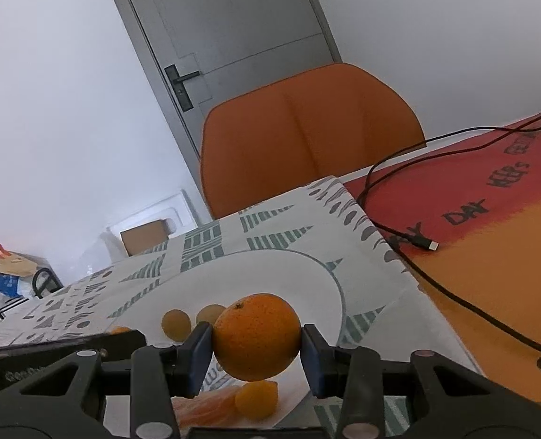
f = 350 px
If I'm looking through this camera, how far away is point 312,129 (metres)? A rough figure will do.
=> 0.75
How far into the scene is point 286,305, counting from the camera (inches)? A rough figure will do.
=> 5
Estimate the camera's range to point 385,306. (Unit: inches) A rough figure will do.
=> 9
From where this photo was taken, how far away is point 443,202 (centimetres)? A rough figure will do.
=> 34
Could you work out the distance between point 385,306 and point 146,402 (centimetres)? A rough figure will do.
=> 19
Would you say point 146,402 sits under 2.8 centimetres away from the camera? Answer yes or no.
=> no
